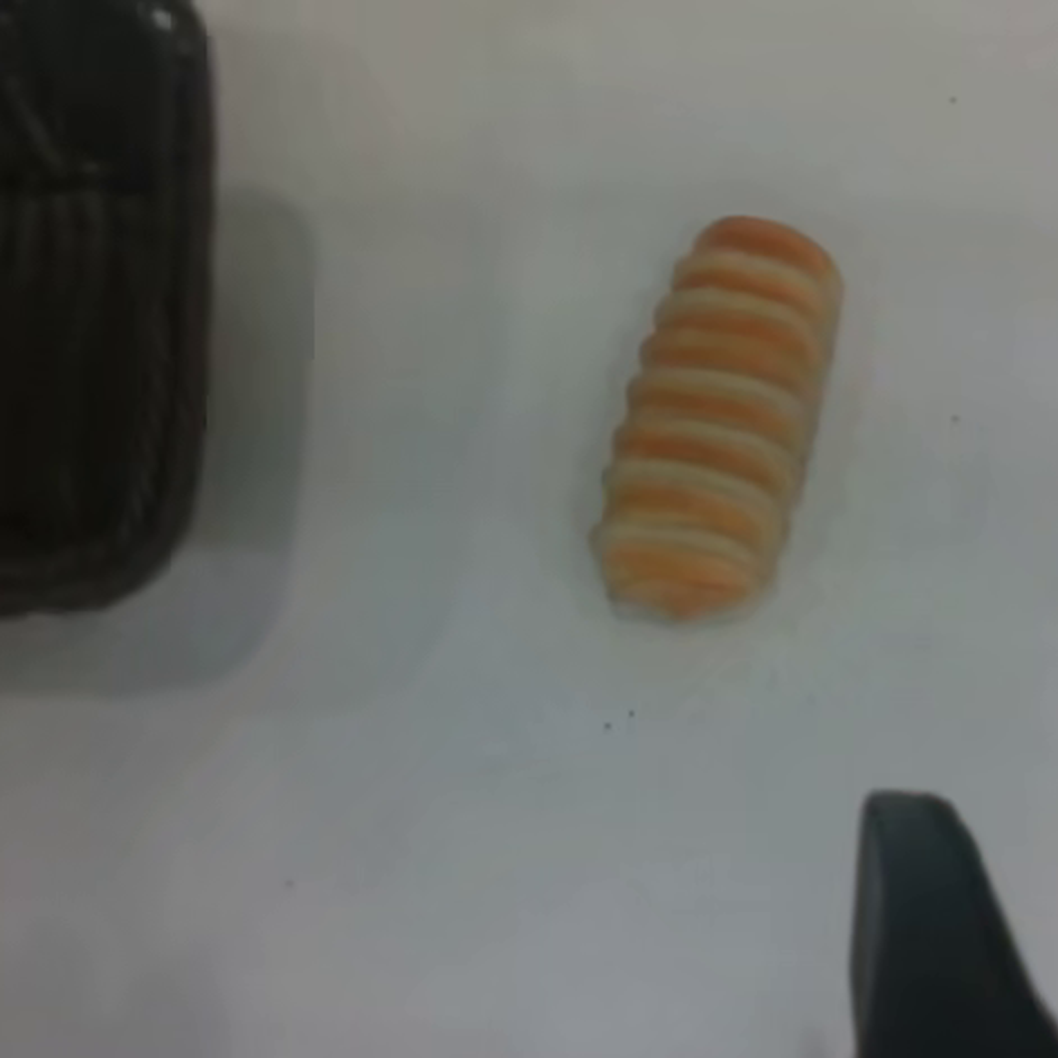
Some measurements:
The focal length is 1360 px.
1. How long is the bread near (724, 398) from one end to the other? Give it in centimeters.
14 cm
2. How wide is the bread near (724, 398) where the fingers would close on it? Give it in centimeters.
6 cm
